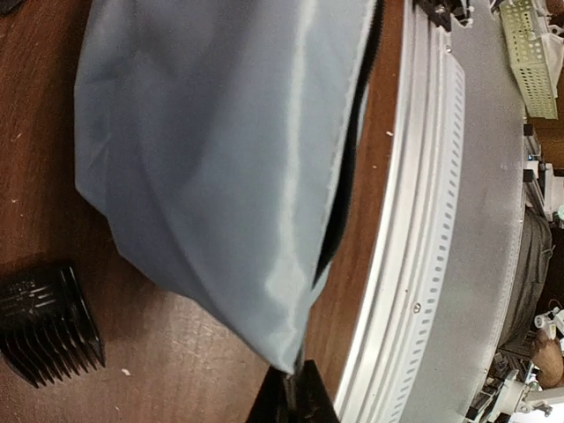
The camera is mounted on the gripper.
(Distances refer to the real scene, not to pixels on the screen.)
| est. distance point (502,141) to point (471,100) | 0.16 m |
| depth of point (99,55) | 0.08 m |
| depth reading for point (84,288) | 0.10 m |
